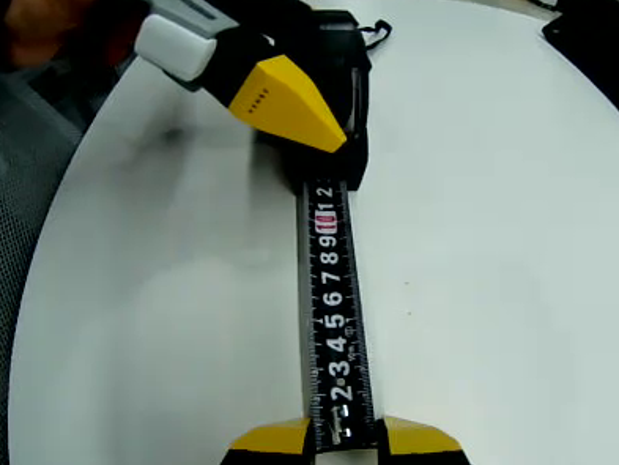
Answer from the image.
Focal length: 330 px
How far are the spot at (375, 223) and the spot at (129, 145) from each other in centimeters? 19.6cm
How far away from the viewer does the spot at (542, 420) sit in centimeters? 10.6cm
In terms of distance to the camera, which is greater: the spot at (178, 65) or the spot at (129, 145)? the spot at (129, 145)
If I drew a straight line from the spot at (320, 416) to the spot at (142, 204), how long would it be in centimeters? 16.3cm
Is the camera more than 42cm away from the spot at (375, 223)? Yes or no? no
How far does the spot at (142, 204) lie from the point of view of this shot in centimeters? 19.3cm
